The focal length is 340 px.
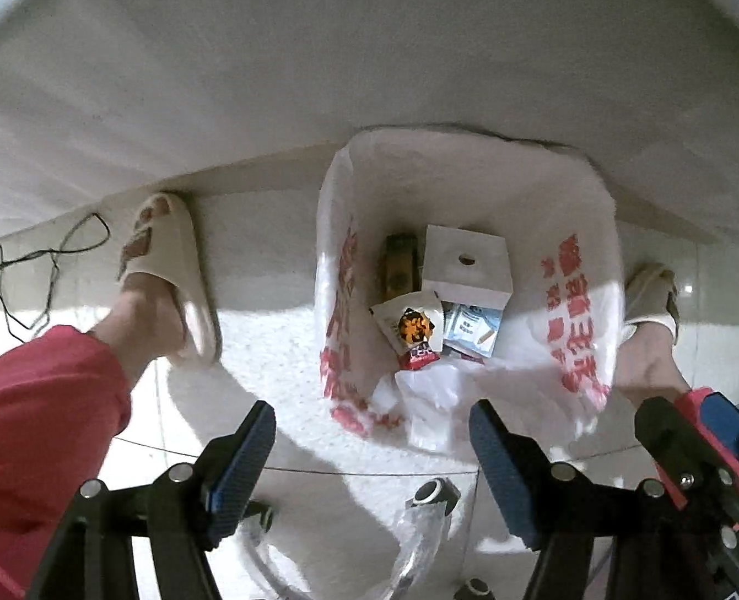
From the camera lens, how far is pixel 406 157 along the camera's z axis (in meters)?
0.24

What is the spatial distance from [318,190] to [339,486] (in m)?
0.41

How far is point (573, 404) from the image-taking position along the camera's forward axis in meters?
0.23

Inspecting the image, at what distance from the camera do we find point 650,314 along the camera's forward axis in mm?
370

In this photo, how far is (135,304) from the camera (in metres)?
0.31

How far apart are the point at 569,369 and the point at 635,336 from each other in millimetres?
246

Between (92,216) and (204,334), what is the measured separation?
1.066 feet

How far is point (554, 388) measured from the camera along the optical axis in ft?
0.85

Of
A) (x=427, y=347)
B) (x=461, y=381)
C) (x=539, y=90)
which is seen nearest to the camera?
(x=539, y=90)

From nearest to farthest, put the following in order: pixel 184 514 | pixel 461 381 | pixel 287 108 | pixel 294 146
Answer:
pixel 184 514 → pixel 287 108 → pixel 294 146 → pixel 461 381

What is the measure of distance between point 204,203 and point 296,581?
0.62 metres

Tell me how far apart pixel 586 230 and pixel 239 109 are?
276 millimetres

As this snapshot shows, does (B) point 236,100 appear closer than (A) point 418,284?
Yes

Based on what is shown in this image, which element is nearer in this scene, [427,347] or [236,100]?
[236,100]

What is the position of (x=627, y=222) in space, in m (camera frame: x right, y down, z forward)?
(0.424, -0.135, 0.429)

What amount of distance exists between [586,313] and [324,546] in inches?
18.89

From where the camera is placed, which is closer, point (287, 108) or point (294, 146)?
point (287, 108)

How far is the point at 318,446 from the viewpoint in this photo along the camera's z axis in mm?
427

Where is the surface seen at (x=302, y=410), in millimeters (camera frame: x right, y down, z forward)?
(-90, 147, 429)

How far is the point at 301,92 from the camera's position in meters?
0.13

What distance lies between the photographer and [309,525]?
16.52 inches

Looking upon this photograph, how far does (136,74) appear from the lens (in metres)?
0.08

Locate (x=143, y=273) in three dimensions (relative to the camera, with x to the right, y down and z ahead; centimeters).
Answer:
(-26.6, -3.5, 33.4)
